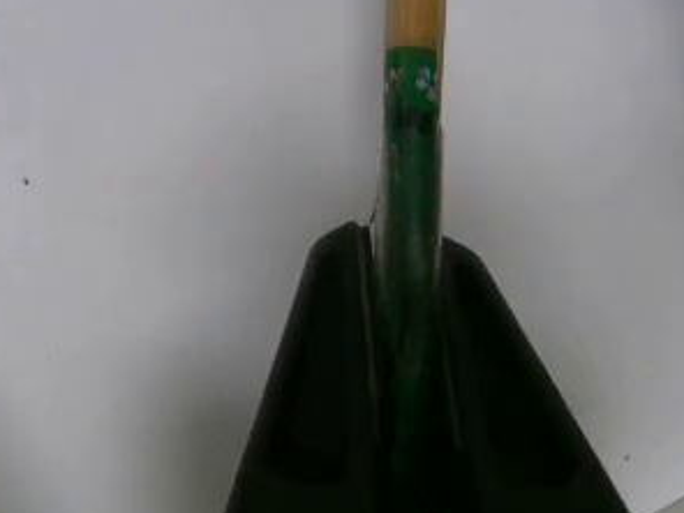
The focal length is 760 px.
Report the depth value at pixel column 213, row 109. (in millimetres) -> That's 192 millimetres.
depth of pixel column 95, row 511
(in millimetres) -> I'd say 186 millimetres.
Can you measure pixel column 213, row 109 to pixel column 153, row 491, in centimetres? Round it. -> Roughly 10 centimetres in a straight line.
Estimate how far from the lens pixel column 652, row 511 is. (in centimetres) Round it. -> Roughly 22 centimetres.
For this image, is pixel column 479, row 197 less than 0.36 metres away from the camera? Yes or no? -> yes
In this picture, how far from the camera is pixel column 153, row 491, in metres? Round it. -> 0.19 metres, roughly.
